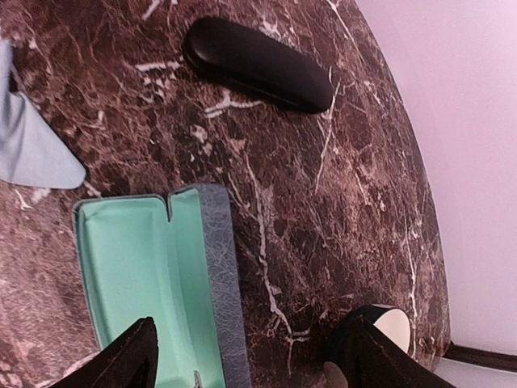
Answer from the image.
<question>Could you work out the full three-part move from my fingertips to the light blue cloth at 35,158?</question>
<answer>15.5 centimetres to the left, 4.4 centimetres up and 8.9 centimetres forward</answer>
<question>Along the approach vector, what's the offset from the TCP to the glossy black oblong case at 230,52?</question>
<answer>17.5 centimetres</answer>
<question>Which way, and how far, should the hand shift sideways to be centered on the glossy black oblong case at 230,52?</question>
<answer>1.8 centimetres to the left</answer>
